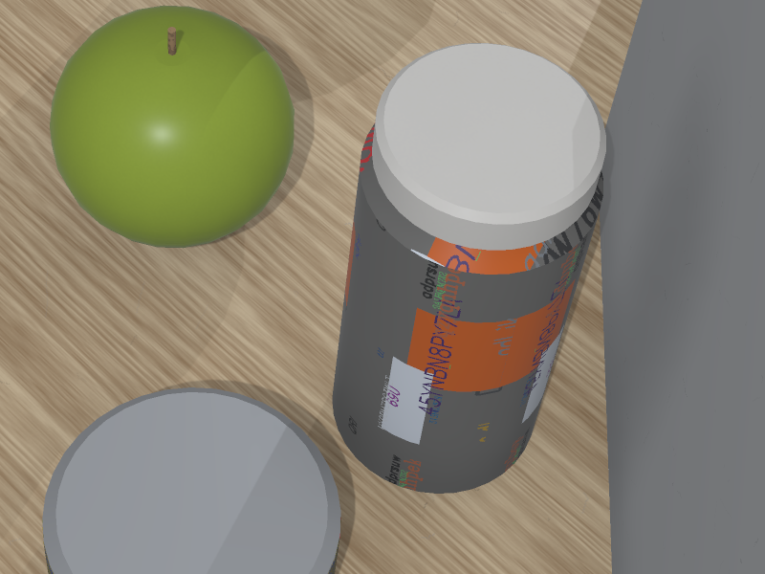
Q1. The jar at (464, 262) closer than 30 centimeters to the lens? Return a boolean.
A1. False

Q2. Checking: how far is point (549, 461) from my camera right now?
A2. ~57.9 centimeters

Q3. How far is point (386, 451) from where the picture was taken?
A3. ~55.0 centimeters

